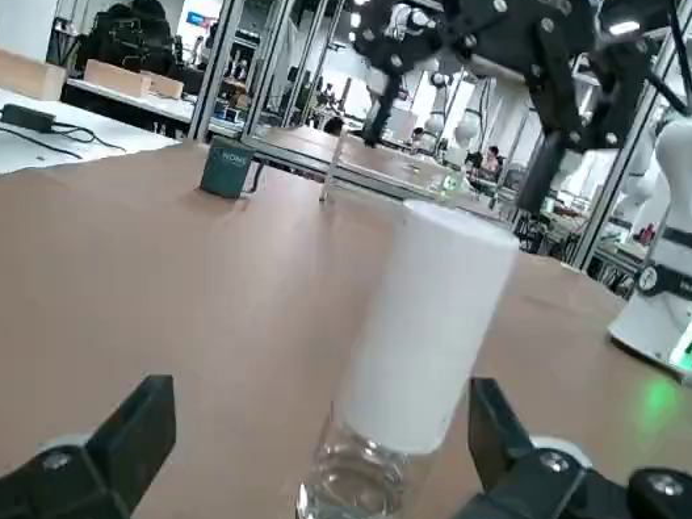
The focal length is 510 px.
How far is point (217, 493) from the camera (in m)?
0.274
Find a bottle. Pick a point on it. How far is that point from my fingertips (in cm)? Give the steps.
Where the fingertips would meet: at (325, 384), depth ≈ 15.6 cm
Bottle: at (451, 260), depth ≈ 23.7 cm
Ahead = object depth − fingertip depth = 23.7 − 15.6 = 8.1 cm
Right of the fingertips ≈ 5.4 cm
Down from the fingertips ≈ -3.1 cm
Straight-line distance = √(ahead² + right² + down²) = √(8.1² + 5.4² + (-3.1)²) = 10.2 cm
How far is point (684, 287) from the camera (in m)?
0.766
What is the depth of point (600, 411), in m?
0.542
